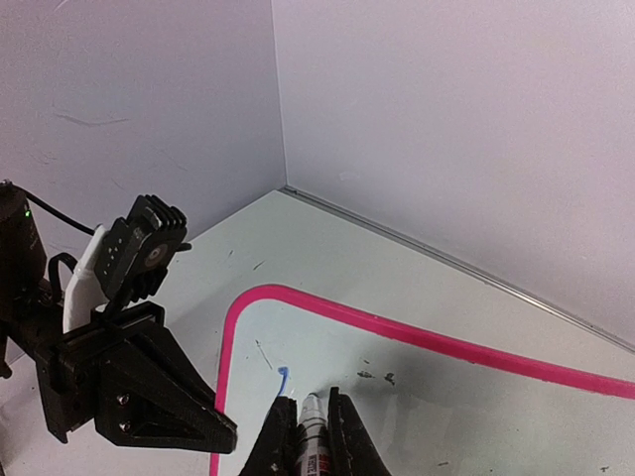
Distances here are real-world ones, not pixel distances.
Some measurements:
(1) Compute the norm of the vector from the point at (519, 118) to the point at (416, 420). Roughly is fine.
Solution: ~42 cm
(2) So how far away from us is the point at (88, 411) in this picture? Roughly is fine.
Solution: 15 cm.
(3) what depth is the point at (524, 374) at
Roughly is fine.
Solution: Close to 11 cm.
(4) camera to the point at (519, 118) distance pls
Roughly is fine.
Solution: Close to 38 cm.
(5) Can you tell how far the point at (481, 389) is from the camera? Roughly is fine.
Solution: It's roughly 11 cm from the lens.
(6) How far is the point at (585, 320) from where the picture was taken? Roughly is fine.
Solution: Somewhere near 42 cm.
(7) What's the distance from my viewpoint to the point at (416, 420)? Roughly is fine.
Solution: The depth is 12 cm.
